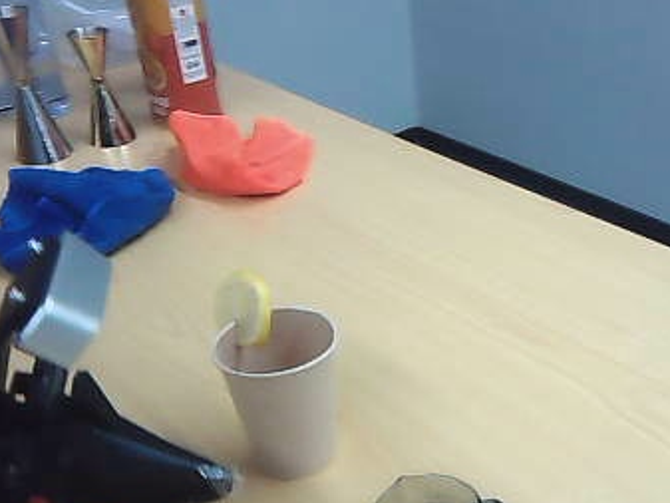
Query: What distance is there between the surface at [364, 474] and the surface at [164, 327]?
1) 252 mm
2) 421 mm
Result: 1
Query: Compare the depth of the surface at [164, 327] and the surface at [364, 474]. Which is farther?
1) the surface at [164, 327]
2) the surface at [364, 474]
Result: 1
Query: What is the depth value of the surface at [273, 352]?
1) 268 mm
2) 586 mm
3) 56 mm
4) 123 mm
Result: 2
